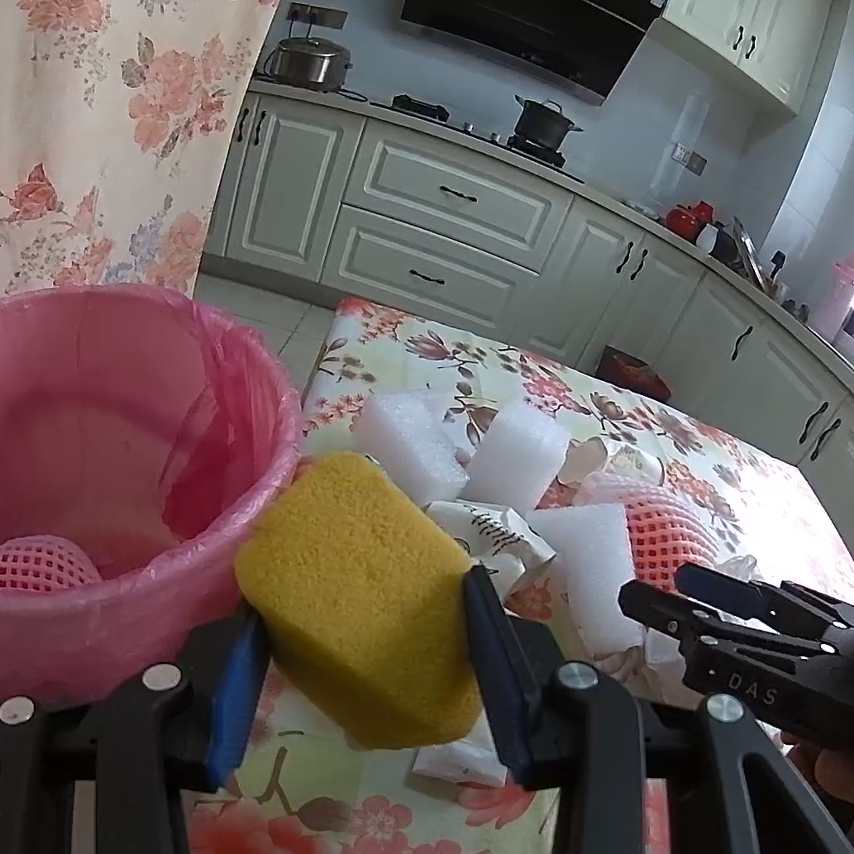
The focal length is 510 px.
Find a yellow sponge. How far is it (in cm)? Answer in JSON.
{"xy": [362, 598], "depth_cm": 10.6}
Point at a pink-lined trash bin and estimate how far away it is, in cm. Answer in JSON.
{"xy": [69, 483], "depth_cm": 34.7}
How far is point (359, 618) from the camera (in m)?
0.104
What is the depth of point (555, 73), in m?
1.549
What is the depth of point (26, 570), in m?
0.281
